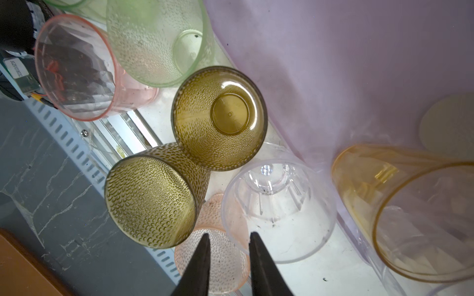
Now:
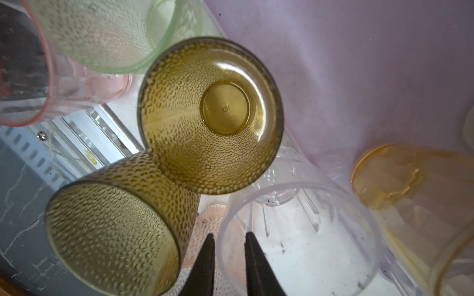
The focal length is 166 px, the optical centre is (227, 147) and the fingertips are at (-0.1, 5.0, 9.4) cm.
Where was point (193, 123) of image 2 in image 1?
[205, 124]
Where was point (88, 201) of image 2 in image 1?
[138, 169]
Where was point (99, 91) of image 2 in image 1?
[138, 98]
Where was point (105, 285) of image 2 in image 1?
[139, 238]
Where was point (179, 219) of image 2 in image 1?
[195, 186]
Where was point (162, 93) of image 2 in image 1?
[186, 100]
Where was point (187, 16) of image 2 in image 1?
[206, 52]
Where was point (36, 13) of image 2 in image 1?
[113, 49]
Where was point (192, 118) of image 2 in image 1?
[204, 120]
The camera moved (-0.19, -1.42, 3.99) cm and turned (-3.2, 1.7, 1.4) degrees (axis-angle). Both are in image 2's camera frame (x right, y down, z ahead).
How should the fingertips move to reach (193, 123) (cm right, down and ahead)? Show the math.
Match in image 1: (205, 124)
Lens distortion: small
Without the rotation = (205, 124) rotated by (3.2, -1.7, -1.4) degrees = (199, 115)
Disparity in y = 115 - 123 = -8 px, too small to triangulate
Estimated depth ≈ 14.3 cm
Right of the camera ≈ -2.9 cm
Down from the camera ≈ -1.9 cm
Offset = (right, down, depth) - fingertips = (-2.9, -1.9, 14.3) - (-0.1, 5.0, 9.4) = (-2.8, -6.9, 4.9) cm
Is that point where the fingertips would close? no
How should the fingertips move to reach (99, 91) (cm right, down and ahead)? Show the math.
Match in image 1: (138, 98)
Lens distortion: small
Without the rotation = (138, 98) rotated by (3.2, -1.7, -1.4) degrees = (129, 89)
Disparity in x = 129 - 99 = 30 px
Pixels from centre = 129 - 227 = -98 px
Depth = (focal length · move right - pixels from centre · move ahead) / disparity = (166 · (-0.19) - (-98) · 3.99) / 30 = (-31.54 - (-391.02)) / 30 = 359.48 / 30 = 12.0 cm
Right of the camera ≈ -9.3 cm
Down from the camera ≈ -3.8 cm
Offset = (right, down, depth) - fingertips = (-9.3, -3.8, 12.0) - (-0.1, 5.0, 9.4) = (-9.2, -8.8, 2.6) cm
Is that point where the fingertips would close? no
